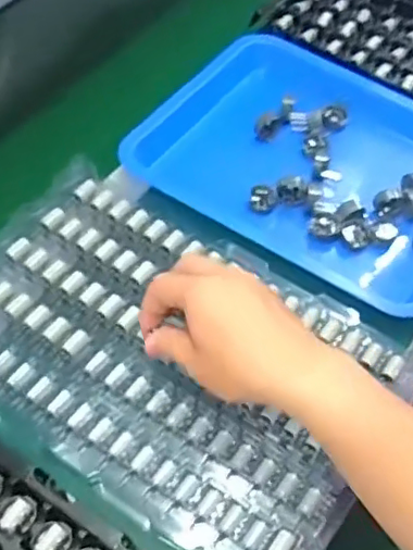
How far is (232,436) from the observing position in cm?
46.5

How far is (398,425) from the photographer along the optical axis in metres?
0.38

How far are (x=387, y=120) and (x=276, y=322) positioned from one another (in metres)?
0.37

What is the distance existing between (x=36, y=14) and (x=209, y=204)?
120.7 cm

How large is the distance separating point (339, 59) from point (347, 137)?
10.0cm

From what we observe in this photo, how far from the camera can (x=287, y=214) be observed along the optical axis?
63.2cm

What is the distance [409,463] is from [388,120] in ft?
1.40

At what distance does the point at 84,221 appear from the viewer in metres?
0.60

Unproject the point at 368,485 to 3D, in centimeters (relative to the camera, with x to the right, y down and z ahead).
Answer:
(10.5, 13.6, 38.9)

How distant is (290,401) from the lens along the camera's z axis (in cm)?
40.3

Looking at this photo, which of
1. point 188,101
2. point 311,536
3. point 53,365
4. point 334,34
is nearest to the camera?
point 311,536

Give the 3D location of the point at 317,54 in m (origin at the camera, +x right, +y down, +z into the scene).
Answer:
(0.127, -0.241, 0.748)

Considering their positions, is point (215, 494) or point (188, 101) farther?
point (188, 101)

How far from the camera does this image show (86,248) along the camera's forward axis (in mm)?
566

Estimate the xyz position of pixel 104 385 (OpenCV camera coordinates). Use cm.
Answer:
(-7.9, 8.7, 49.2)

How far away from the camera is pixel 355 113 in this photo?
0.71 meters

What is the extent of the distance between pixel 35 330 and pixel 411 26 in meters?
0.58

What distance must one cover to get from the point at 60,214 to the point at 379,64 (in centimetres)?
40.7

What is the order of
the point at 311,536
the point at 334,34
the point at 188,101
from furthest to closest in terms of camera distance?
the point at 334,34 → the point at 188,101 → the point at 311,536

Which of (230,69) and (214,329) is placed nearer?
(214,329)

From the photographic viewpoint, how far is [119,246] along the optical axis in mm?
563

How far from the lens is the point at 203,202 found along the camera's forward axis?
2.031 ft

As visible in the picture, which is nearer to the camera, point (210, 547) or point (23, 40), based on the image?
point (210, 547)
